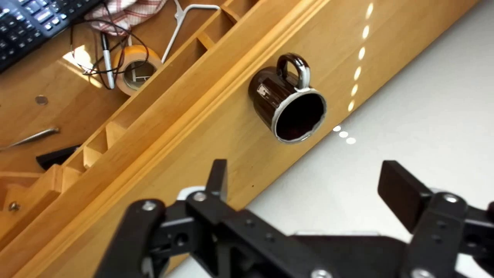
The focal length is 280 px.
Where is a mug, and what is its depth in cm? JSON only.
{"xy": [278, 101], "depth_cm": 33.0}
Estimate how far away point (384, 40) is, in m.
0.45
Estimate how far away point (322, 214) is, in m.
0.51
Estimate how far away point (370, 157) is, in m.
0.52
